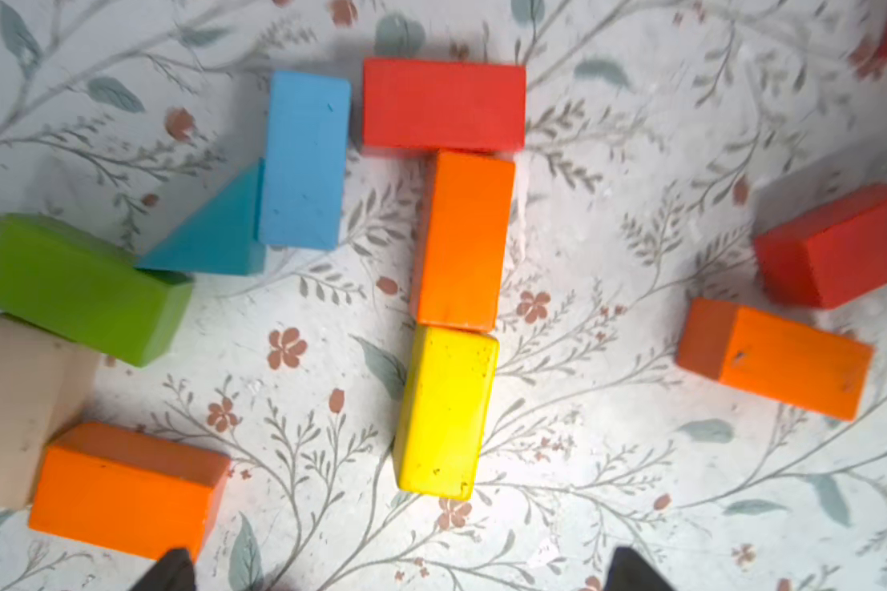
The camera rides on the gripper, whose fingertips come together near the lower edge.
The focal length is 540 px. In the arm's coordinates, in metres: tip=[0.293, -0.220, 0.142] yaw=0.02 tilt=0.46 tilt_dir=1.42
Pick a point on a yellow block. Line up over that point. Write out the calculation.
Yellow block: pixel (437, 448)
Going straight down, the gripper lands at: (371, 395)
Gap right in the picture ~ 0.023 m
Gap up in the picture ~ -0.011 m
Picture right, in the arm's axes = (cos(yaw), sin(yaw)) = (cos(0.02), sin(0.02)) = (1.000, 0.020)
Picture up, in the arm's axes = (-sin(yaw), cos(yaw)) = (-0.020, 1.000)
Move = gap right * picture right + gap up * picture up = 0.023 * (1.000, 0.020) + (-0.011) * (-0.020, 1.000) = (0.023, -0.011) m
Goal = tip + move = (0.293, -0.220) + (0.023, -0.011) = (0.316, -0.231) m
Distance to move = sqrt(0.023**2 + (-0.011)**2) = 0.025 m
Lined up to begin with (within 0.02 m)? 0.025 >= 0.02, so no
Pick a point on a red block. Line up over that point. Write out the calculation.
Red block: pixel (875, 235)
Going straight down, the gripper lands at: (371, 395)
Gap right in the picture ~ 0.194 m
Gap up in the picture ~ 0.060 m
Picture right, in the arm's axes = (cos(yaw), sin(yaw)) = (cos(0.02), sin(0.02)) = (1.000, 0.020)
Picture up, in the arm's axes = (-sin(yaw), cos(yaw)) = (-0.020, 1.000)
Move = gap right * picture right + gap up * picture up = 0.194 * (1.000, 0.020) + 0.060 * (-0.020, 1.000) = (0.193, 0.064) m
Goal = tip + move = (0.293, -0.220) + (0.193, 0.064) = (0.486, -0.156) m
Distance to move = sqrt(0.193**2 + 0.064**2) = 0.203 m
Lined up to begin with (within 0.02 m)? 0.203 >= 0.02, so no
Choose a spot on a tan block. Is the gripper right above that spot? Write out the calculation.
Tan block: pixel (31, 375)
Going straight down, the gripper lands at: (371, 395)
Gap right in the picture ~ -0.117 m
Gap up in the picture ~ 0.017 m
Picture right, in the arm's axes = (cos(yaw), sin(yaw)) = (cos(0.02), sin(0.02)) = (1.000, 0.020)
Picture up, in the arm's axes = (-sin(yaw), cos(yaw)) = (-0.020, 1.000)
Move = gap right * picture right + gap up * picture up = -0.117 * (1.000, 0.020) + 0.017 * (-0.020, 1.000) = (-0.117, 0.015) m
Goal = tip + move = (0.293, -0.220) + (-0.117, 0.015) = (0.176, -0.205) m
Distance to move = sqrt((-0.117)**2 + 0.015**2) = 0.118 m
Lined up (within 0.02 m)? 0.118 >= 0.02, so no
